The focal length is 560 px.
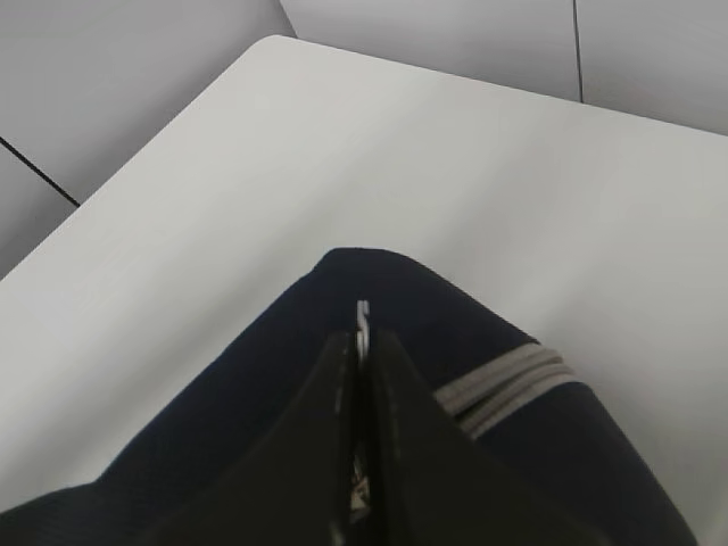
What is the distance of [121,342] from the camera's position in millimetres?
486

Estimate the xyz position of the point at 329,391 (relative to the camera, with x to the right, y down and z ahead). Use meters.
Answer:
(-0.006, 0.023, 0.091)

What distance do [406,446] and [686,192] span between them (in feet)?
1.204

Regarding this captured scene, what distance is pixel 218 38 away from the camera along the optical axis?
721 millimetres

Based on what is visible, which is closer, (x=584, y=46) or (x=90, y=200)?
(x=584, y=46)

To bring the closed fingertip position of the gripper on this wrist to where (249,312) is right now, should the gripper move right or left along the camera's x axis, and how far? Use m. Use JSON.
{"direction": "left", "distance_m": 0.094}

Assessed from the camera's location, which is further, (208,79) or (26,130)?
(208,79)

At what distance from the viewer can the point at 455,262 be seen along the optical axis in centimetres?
41.0

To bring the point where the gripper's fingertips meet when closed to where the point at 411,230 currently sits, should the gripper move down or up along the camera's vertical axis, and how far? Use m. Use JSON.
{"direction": "up", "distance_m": 0.042}

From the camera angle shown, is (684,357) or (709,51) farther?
(709,51)

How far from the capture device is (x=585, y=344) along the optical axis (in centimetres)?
33.8

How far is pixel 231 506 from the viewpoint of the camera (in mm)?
62

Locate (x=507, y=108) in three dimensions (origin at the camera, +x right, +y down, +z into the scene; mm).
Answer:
(122, -123, 484)

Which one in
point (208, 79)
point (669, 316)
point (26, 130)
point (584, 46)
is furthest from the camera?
point (208, 79)

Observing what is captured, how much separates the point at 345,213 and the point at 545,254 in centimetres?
17.6

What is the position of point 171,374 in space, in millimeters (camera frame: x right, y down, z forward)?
(-154, 98, 443)

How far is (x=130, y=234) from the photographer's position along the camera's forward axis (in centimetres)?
57.9

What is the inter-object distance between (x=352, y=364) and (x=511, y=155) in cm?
38.2

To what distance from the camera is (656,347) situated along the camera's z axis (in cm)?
32.2

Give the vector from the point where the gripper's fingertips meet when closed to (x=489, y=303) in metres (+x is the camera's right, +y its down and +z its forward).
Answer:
(0.085, 0.010, 0.257)

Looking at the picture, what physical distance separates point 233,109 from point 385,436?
62.7 centimetres

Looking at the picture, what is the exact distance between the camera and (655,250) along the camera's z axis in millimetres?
357

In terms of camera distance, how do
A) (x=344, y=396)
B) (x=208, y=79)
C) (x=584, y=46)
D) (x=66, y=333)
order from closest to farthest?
(x=344, y=396) < (x=584, y=46) < (x=66, y=333) < (x=208, y=79)

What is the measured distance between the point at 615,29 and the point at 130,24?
51.7 cm

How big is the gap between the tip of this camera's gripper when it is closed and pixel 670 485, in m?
0.239

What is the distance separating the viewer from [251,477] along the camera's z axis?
69 millimetres

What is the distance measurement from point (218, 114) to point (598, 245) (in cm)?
46.6
